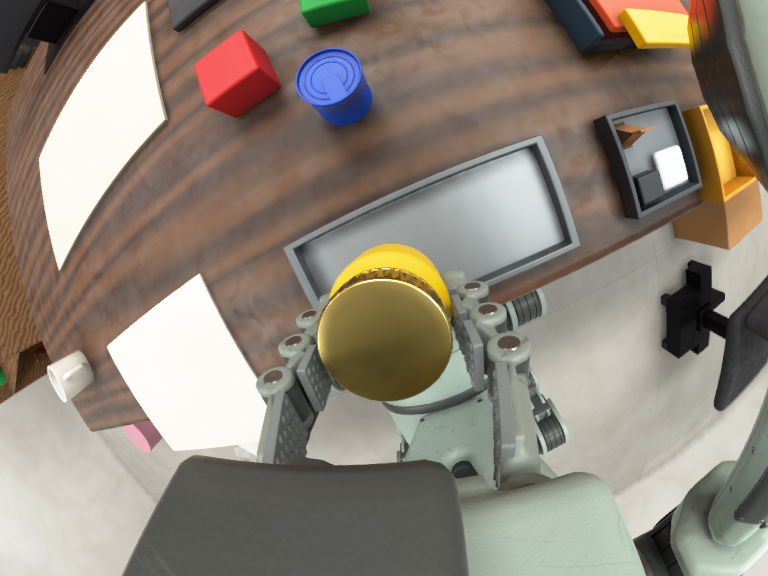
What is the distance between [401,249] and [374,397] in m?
0.067

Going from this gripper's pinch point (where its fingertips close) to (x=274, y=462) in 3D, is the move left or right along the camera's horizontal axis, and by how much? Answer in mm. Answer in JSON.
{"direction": "left", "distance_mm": 34}

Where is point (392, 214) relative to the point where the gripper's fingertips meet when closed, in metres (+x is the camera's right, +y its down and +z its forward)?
(0.003, -0.079, 0.105)

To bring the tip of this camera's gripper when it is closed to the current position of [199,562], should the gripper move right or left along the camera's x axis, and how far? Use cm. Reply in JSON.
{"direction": "left", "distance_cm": 2.0}

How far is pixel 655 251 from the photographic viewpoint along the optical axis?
0.904 metres

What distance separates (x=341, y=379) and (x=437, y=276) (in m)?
0.058

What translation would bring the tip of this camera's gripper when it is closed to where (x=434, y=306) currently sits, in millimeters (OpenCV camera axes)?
(11, -8, -56)

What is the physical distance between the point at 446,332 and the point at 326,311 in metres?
0.040

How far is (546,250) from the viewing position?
0.806ft

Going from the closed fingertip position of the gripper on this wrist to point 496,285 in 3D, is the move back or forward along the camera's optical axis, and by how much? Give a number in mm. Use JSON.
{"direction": "forward", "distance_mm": 121}

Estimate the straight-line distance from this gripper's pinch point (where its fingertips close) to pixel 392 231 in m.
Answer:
0.127

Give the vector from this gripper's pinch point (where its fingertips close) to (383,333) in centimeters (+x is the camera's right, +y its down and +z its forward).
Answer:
(-0.5, 0.2, -5.3)

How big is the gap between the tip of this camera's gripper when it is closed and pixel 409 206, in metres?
0.134

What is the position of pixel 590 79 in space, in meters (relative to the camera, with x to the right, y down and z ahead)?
(0.220, -0.222, 0.198)

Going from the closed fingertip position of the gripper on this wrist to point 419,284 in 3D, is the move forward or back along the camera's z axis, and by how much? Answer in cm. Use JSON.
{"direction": "back", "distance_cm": 5.2}

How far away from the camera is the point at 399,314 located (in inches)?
3.70

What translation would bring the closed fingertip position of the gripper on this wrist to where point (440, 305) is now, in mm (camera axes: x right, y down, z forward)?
(13, -8, -56)

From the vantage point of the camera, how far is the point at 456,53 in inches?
8.36

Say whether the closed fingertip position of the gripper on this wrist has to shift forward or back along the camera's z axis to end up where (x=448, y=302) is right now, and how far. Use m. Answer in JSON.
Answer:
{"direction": "back", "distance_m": 0.026}

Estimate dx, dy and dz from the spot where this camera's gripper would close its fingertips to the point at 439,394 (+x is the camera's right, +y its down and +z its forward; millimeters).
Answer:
(83, 155, 286)
